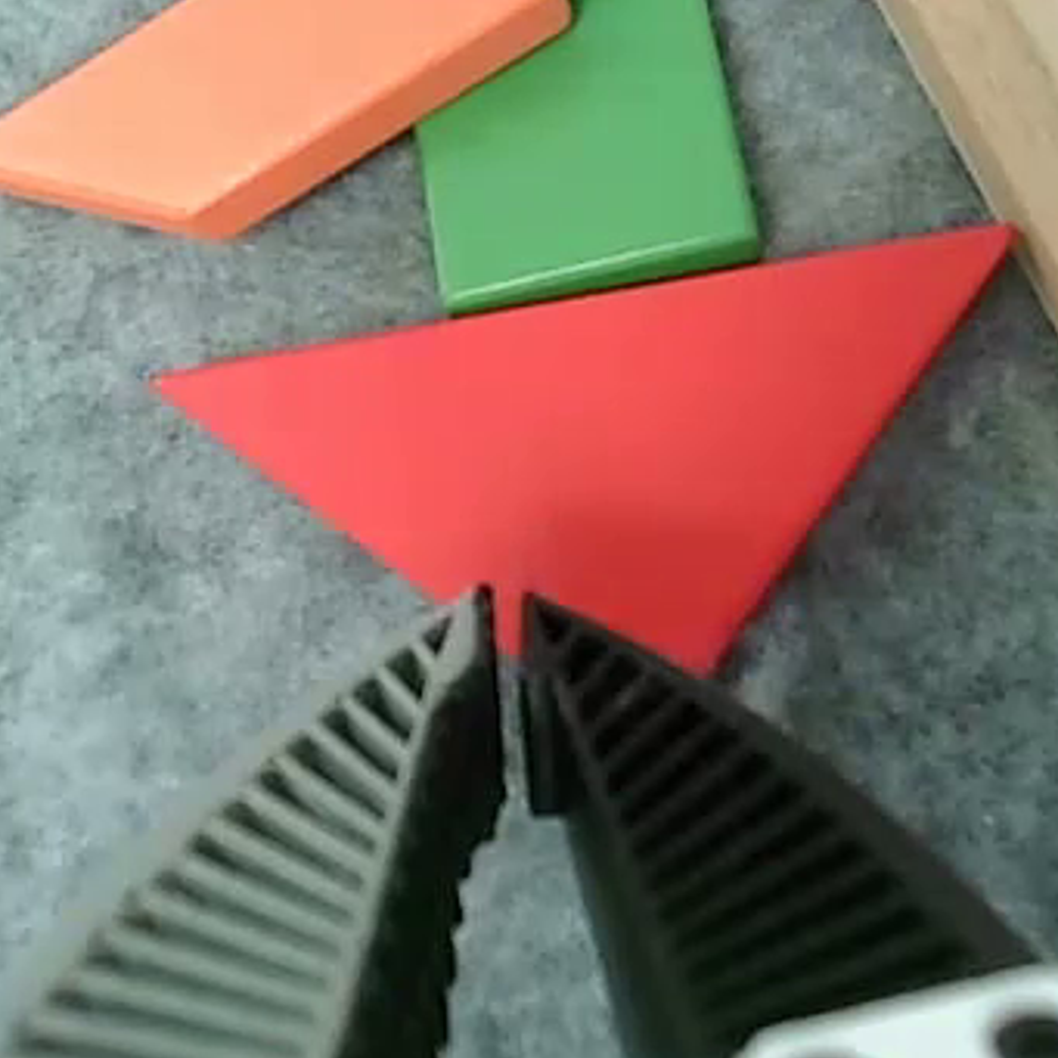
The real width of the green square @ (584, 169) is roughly 1.4 inches.
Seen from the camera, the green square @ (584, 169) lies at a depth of 6.3 inches.
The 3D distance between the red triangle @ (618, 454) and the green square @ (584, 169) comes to 1.4 inches.
